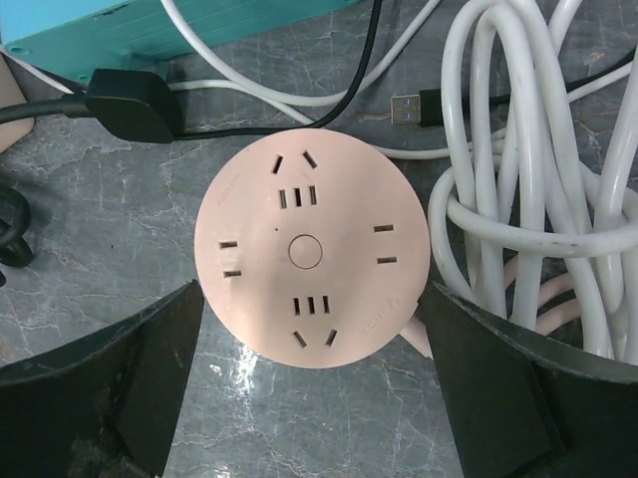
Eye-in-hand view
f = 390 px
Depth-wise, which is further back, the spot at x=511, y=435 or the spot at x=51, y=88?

The spot at x=51, y=88.

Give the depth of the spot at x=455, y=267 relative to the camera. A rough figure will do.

Roughly 147 mm.

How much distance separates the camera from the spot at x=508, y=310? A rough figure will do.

Roughly 172 mm.

